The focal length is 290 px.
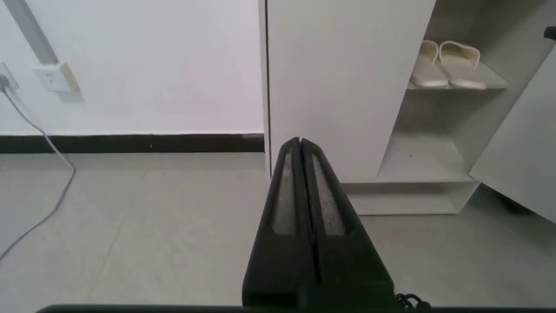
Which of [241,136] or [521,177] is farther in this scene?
[241,136]

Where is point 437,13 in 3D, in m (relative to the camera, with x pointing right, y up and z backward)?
(0.317, 0.285, -0.542)

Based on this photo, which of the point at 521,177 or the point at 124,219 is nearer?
the point at 521,177

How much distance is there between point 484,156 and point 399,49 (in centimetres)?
28.9

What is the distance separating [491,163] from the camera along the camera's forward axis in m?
0.504

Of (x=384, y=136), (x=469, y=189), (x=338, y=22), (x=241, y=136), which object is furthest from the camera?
(x=241, y=136)

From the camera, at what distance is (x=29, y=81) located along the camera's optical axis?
64.8 centimetres

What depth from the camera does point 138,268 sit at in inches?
21.66

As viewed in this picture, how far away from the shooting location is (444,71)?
0.472m

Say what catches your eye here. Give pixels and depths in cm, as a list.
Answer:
- floor (130, 227): 61.5 cm

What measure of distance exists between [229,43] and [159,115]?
0.260 m

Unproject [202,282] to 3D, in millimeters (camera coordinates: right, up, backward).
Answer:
(-134, -228, -531)

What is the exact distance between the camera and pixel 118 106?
2.266ft

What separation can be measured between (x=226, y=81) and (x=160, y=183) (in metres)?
0.299

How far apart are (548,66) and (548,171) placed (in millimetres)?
168

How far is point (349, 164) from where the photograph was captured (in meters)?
0.522

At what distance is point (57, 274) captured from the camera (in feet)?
1.780

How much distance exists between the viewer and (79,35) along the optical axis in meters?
0.584
